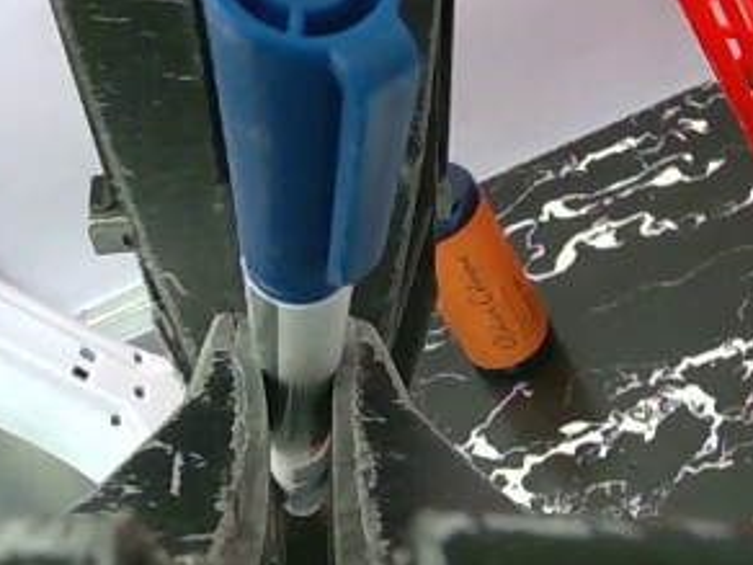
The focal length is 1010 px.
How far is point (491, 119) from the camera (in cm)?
77.0
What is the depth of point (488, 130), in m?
0.770
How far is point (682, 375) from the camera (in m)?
0.561
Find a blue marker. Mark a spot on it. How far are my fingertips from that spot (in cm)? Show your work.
Where the fingertips would meet: at (305, 346), depth ≈ 14.9 cm
Blue marker: at (315, 55), depth ≈ 6.5 cm
Forward = object depth - fingertip depth = 6.5 - 14.9 = -8.4 cm
Right of the fingertips ≈ 0.2 cm
Down from the fingertips ≈ -3.0 cm
Total distance = sqrt(forward^2 + right^2 + down^2) = sqrt((-8.4)^2 + 0.2^2 + (-3.0)^2) = 8.9 cm
